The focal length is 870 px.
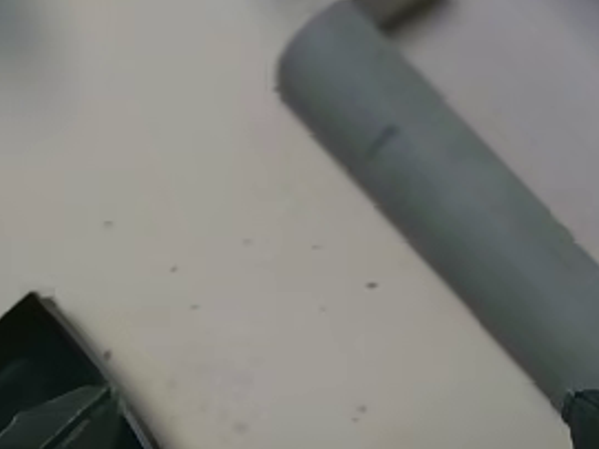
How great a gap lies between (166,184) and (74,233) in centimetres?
2.6

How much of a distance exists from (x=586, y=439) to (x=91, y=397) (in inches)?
2.63

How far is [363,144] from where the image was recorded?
21.6cm

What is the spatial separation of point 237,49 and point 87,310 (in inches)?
3.16

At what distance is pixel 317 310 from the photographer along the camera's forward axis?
21.3 cm

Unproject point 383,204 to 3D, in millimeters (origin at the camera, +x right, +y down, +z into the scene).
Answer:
(21, -5, 221)

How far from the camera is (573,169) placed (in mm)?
232

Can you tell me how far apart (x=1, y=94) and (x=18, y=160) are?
0.02 metres

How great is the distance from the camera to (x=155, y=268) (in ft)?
0.69

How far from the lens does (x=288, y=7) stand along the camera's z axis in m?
0.24

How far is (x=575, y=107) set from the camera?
238mm

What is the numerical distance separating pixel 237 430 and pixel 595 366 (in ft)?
0.27

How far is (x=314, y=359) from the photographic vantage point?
0.683ft

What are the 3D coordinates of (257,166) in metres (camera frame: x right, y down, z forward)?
(-0.011, -0.014, 0.225)

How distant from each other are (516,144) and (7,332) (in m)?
0.14

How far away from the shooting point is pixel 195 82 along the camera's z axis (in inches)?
9.13

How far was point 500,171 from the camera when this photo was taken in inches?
8.00

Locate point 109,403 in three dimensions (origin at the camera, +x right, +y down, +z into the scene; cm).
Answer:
(-2.6, 2.4, 11.7)
